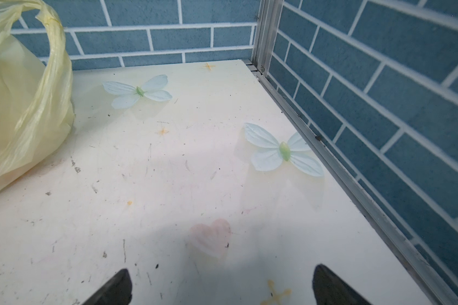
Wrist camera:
how far ahead of the gripper tips is the plastic bag seen at (x=5, y=113) along its axis
a) 22.4 cm
b) 10.4 cm
b
What is the vertical displacement of the plastic bag seen at (x=5, y=113) from the gripper axis in the end effector's frame?
a) down: 5.8 cm
b) up: 5.8 cm
b
Lateral offset, tool tip to the plastic bag seen at (x=5, y=113)?
a) right: 18.4 cm
b) left: 18.4 cm
b
